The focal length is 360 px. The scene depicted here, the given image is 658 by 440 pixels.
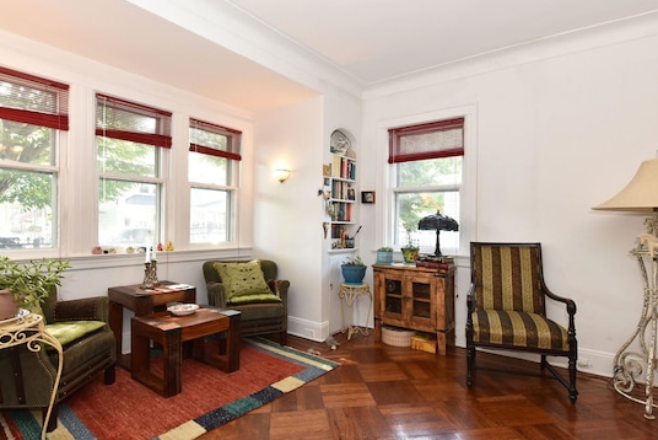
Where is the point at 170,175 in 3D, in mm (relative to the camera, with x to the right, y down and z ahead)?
(-1618, -453, 3672)

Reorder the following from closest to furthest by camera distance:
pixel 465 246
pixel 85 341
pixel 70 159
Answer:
pixel 85 341
pixel 70 159
pixel 465 246

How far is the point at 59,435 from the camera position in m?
1.98

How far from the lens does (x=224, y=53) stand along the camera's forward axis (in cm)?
295

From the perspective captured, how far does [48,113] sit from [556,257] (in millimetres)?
4397

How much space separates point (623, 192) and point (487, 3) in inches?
64.6

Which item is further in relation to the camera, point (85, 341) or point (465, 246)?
point (465, 246)

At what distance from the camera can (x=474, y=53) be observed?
340 centimetres

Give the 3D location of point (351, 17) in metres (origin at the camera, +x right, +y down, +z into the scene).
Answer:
(0.18, -1.57, 2.83)

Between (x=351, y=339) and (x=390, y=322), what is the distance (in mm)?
476

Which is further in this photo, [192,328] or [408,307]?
[408,307]

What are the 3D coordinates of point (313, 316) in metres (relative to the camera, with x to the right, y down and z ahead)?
(-0.16, 1.02, 3.79)

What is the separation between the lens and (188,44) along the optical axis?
2.82m

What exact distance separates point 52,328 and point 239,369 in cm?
133

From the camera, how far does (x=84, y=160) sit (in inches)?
121

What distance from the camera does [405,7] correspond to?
2.72 m

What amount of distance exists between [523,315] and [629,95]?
6.36 feet

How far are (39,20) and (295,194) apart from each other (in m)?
2.44

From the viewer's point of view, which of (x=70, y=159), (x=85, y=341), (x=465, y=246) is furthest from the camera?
(x=465, y=246)

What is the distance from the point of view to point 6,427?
2.05 m

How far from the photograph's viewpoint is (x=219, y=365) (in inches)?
115

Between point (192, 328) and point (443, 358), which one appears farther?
point (443, 358)

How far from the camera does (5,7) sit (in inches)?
93.7
